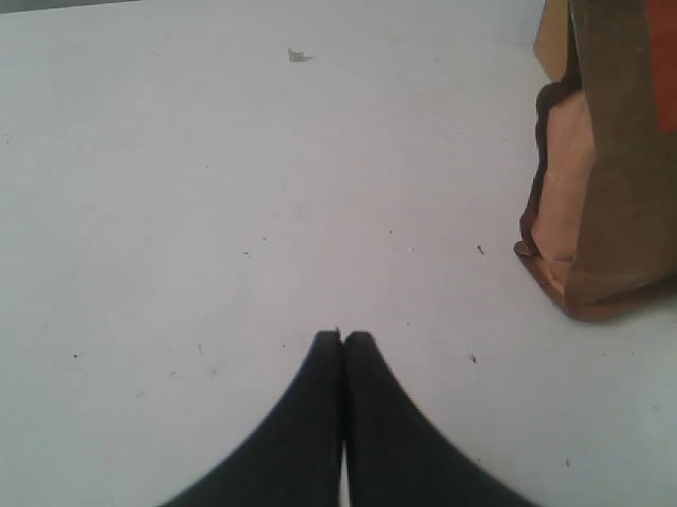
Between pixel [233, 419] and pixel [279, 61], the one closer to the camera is pixel [233, 419].
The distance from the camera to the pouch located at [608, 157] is 213 mm.
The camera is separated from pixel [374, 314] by 269 mm.
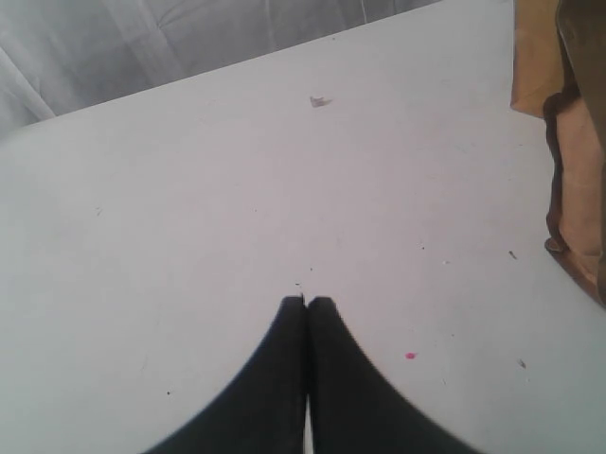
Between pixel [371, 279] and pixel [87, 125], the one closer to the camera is pixel [371, 279].
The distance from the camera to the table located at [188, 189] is 450 mm.
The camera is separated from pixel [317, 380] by 82 mm.
